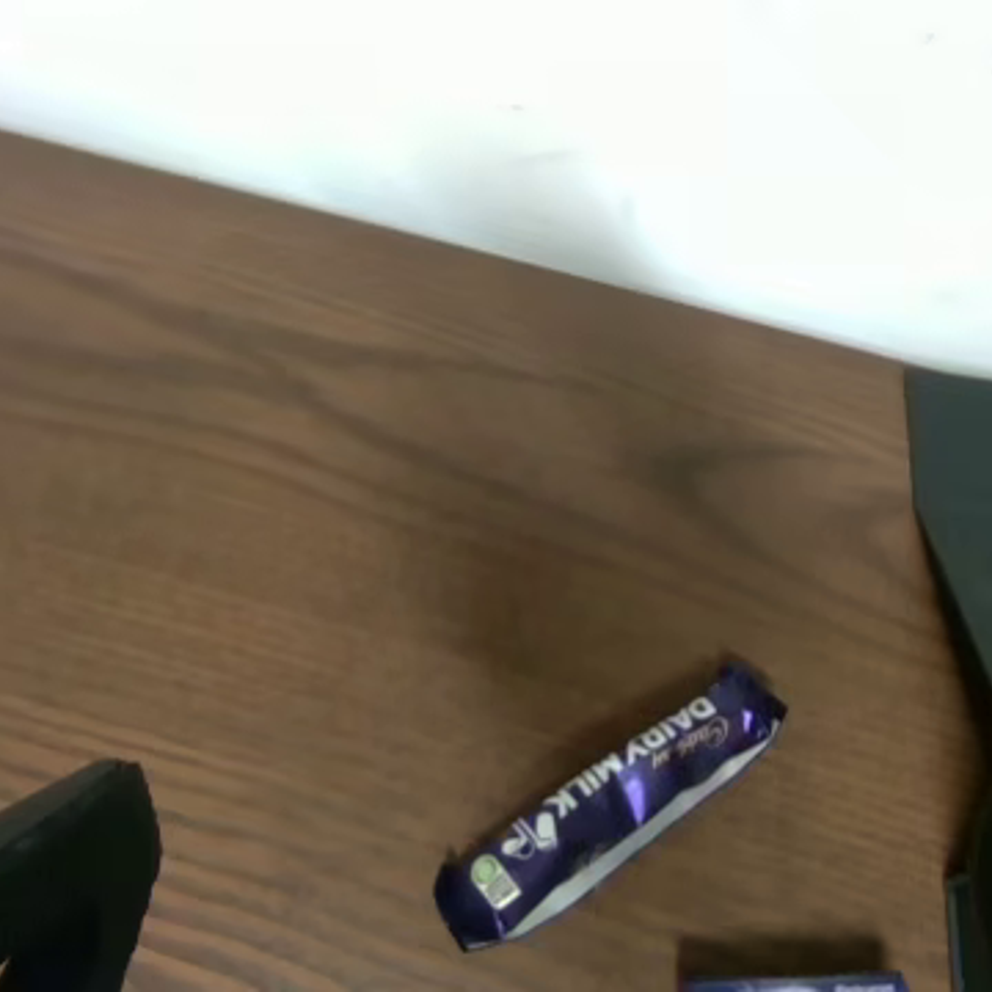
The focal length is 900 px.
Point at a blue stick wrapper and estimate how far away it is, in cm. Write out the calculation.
Location: (596, 822)
Opposite edges: (450, 926), (771, 698)
Size in the image = √((771 - 450)² + (926 - 698)²) = 394 px
True size ≈ 14.4 cm
Distance = focal length · true size / size in the image = 900 · 14.4 / 394 = 32.9 cm
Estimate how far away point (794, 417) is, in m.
0.436
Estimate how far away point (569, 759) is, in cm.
35.3
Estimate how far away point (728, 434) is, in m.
0.428
